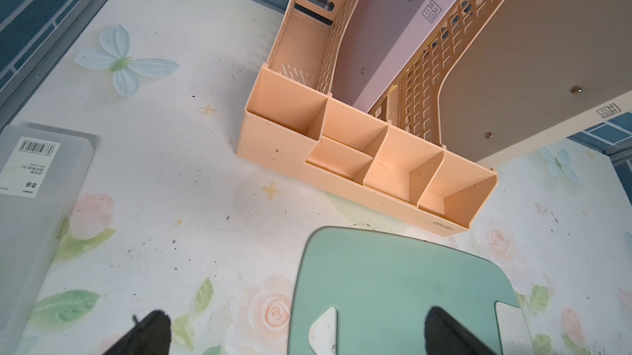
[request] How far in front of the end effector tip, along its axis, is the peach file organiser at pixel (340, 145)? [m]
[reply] roughly 0.230 metres
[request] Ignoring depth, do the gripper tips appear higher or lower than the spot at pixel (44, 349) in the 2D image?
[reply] higher
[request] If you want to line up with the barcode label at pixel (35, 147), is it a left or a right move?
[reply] left
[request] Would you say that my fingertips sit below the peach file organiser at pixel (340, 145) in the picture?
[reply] yes
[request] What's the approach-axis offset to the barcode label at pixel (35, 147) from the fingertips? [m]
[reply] roughly 0.177 metres
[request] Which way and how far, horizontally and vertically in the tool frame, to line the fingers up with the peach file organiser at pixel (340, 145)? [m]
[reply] right: 0.053 metres, down: 0.038 metres
